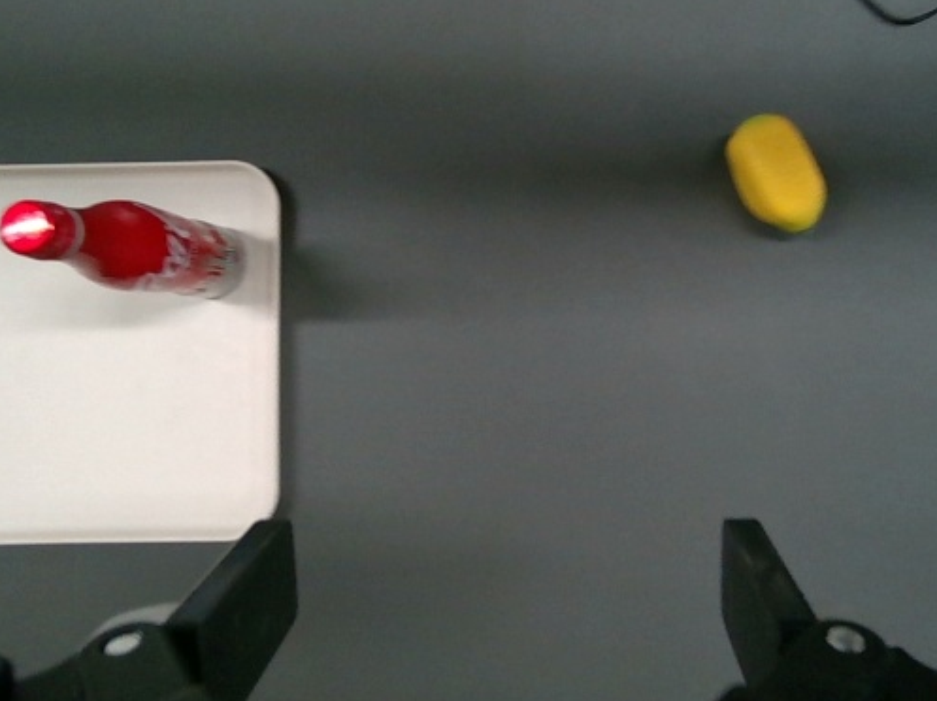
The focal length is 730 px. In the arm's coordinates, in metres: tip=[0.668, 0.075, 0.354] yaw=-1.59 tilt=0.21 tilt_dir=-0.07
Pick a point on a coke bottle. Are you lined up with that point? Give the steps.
Coke bottle: pixel (136, 245)
Spot straight below the gripper: (531, 400)
Offset right in the image ≈ -0.215 m
Offset up in the image ≈ 0.097 m
Image right, in the arm's axes = (cos(yaw), sin(yaw)) = (cos(-1.59), sin(-1.59)) = (-0.019, -1.000)
Image up, in the arm's axes = (-sin(yaw), cos(yaw)) = (1.000, -0.019)
Move = offset right * image right + offset up * image up = -0.215 * (-0.019, -1.000) + 0.097 * (1.000, -0.019) = (0.101, 0.213) m
Goal = tip + move = (0.668, 0.075) + (0.101, 0.213) = (0.769, 0.288) m
Length of the move = sqrt(0.101^2 + 0.213^2) = 0.236 m
Lined up (within 0.02 m)? 0.236 >= 0.02, so no
